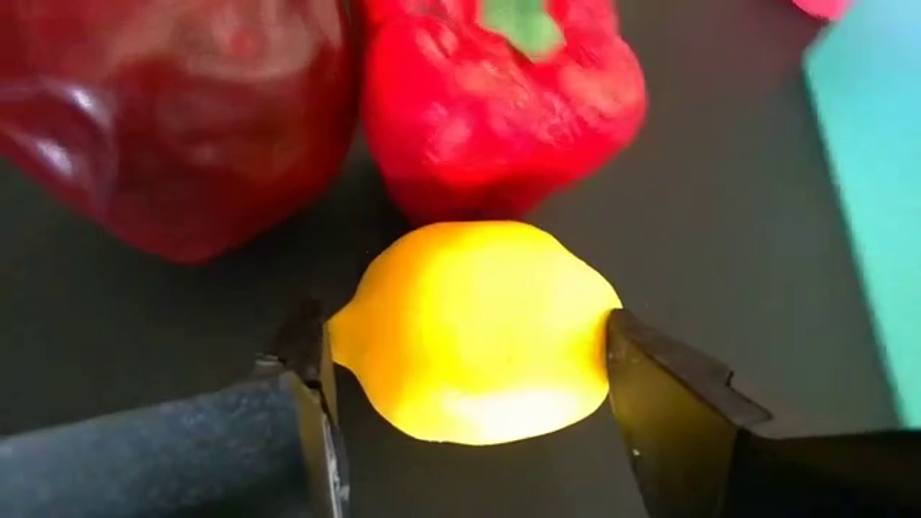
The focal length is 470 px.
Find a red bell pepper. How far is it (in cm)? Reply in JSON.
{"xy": [495, 94], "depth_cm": 8.9}
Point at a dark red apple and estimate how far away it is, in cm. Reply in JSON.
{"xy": [174, 117], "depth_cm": 7.4}
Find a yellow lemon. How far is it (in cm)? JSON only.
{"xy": [472, 330], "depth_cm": 9.1}
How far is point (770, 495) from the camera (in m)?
0.06
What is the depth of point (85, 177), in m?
0.08
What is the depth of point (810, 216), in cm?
18.9
